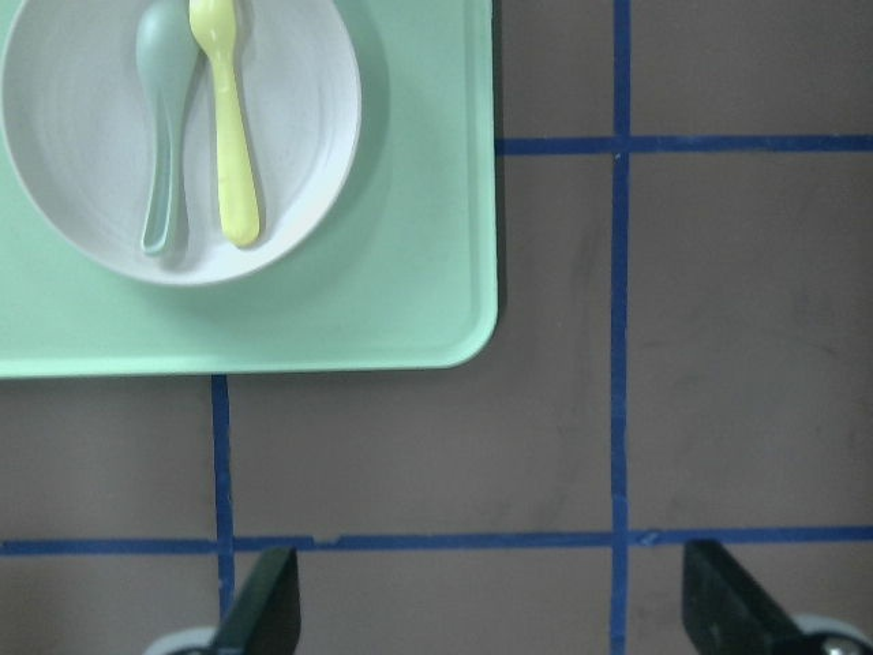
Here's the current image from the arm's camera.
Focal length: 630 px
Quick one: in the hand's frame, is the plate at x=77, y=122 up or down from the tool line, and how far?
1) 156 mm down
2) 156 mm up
2
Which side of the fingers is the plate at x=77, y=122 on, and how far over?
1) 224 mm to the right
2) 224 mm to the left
2
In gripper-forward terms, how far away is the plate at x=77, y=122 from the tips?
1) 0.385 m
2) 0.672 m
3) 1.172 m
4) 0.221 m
4
